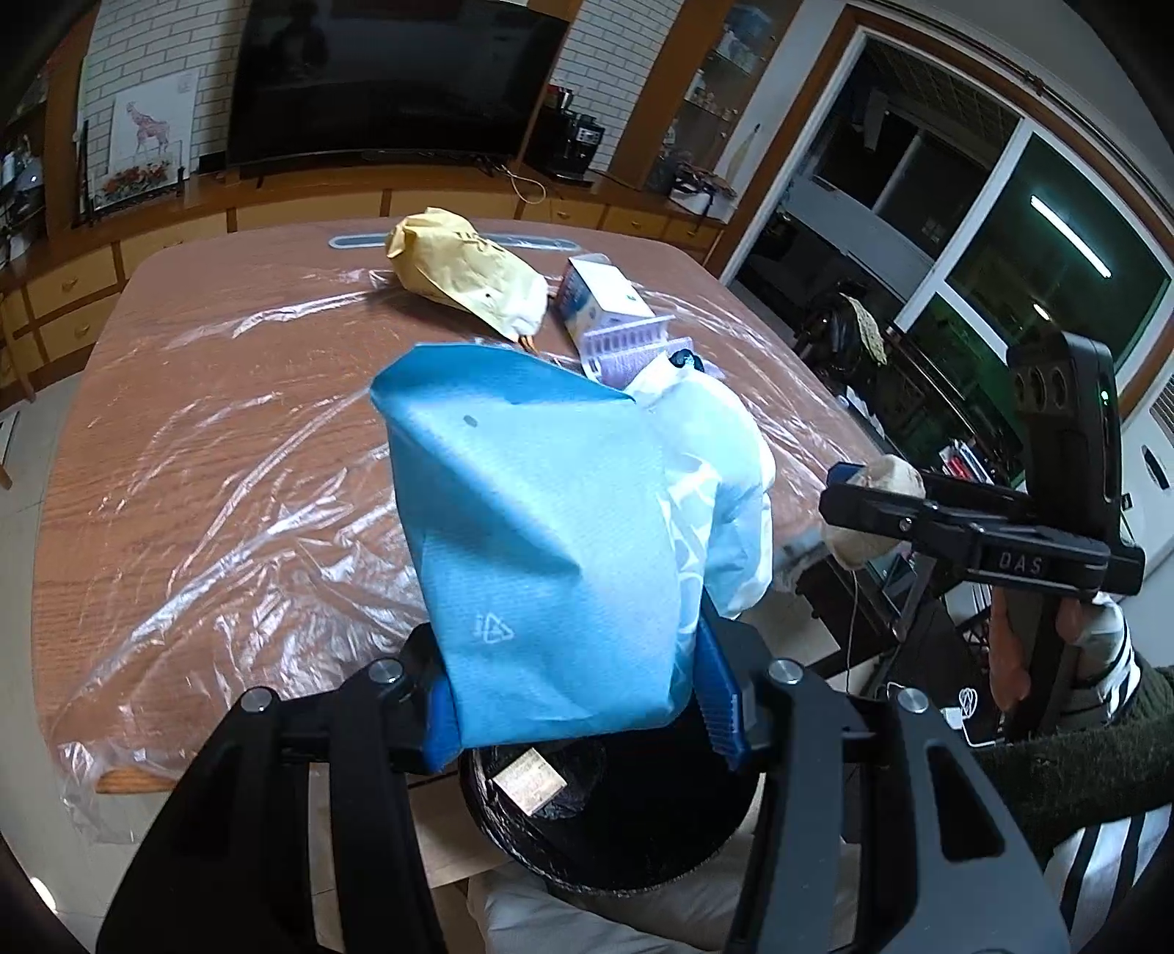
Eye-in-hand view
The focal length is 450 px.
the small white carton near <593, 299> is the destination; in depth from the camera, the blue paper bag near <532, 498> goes farther
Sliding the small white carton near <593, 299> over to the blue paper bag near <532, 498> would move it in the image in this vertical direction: down.
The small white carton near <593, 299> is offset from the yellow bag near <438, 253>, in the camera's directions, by 4.0 in right, 0.7 in down and 1.9 in forward.
